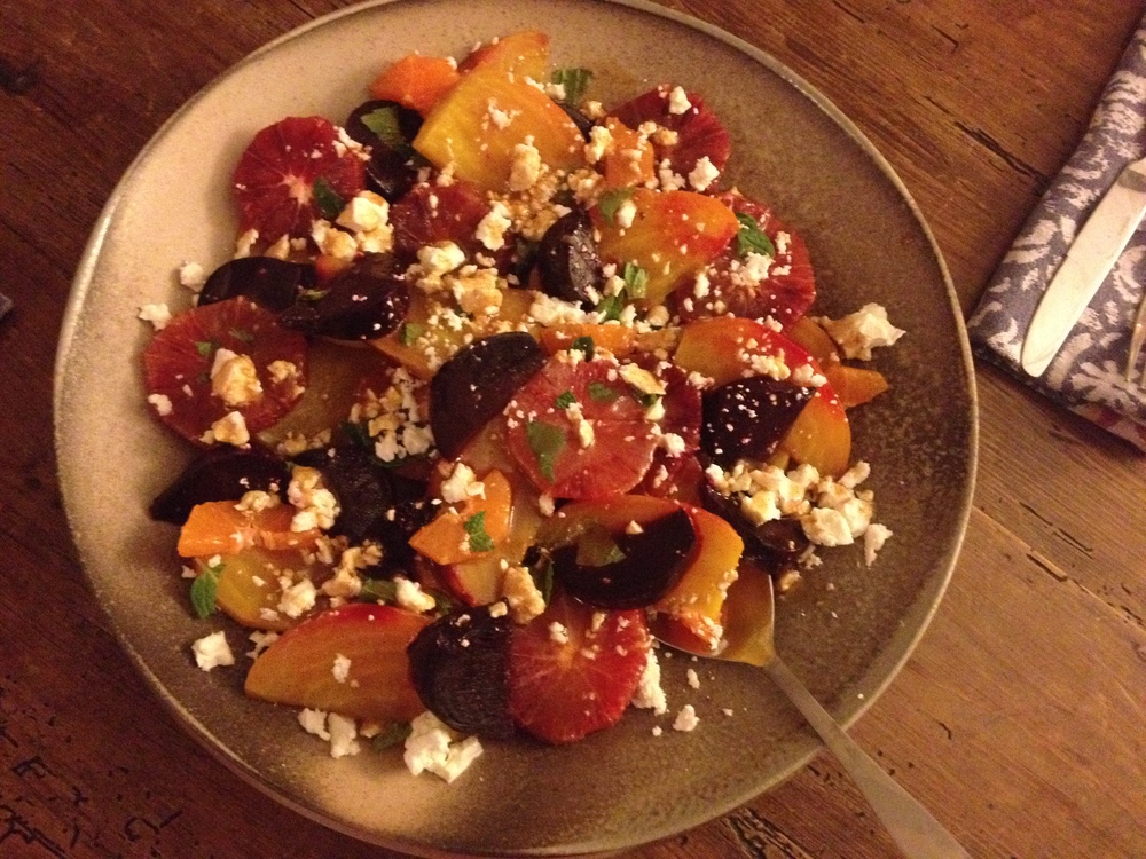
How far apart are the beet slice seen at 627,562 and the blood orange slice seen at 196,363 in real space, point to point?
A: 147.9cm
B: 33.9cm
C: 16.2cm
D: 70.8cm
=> C
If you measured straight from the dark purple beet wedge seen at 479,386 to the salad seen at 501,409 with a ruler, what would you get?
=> 1.2cm.
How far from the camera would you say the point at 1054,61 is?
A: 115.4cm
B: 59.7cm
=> B
